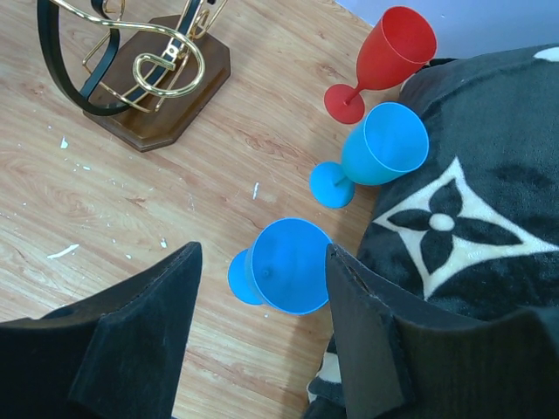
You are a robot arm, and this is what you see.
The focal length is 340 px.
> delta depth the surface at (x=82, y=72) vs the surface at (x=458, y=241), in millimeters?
146 mm.
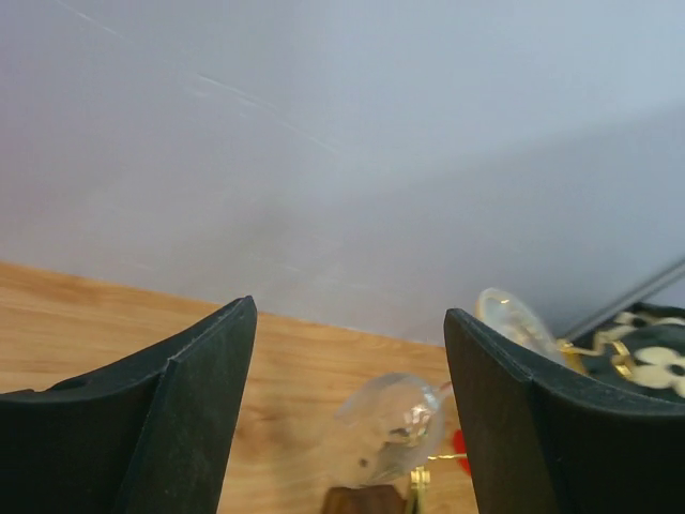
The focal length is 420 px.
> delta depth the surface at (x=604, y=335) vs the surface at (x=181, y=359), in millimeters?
678 mm.
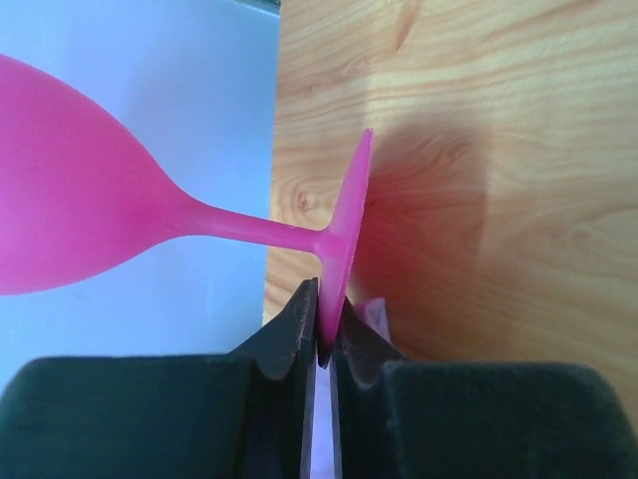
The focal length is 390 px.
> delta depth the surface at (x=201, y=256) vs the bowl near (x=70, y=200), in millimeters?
155 mm.
